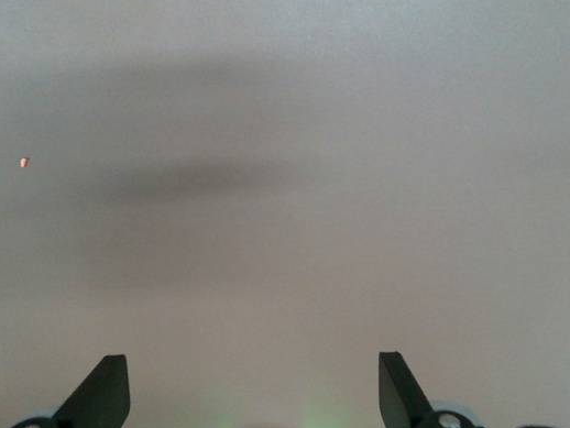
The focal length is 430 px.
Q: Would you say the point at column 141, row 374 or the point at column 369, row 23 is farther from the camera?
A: The point at column 141, row 374.
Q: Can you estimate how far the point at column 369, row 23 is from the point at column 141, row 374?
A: 57.2 centimeters.
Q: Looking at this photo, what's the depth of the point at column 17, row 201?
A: 52.4 centimeters.
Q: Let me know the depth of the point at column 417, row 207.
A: 53.2 centimeters.
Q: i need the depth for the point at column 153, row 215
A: 53.3 centimeters.
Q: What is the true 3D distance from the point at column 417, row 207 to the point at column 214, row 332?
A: 32.9 centimeters.
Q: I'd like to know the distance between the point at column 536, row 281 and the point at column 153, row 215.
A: 51.6 centimeters.
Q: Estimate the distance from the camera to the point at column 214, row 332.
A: 60.9 centimeters.
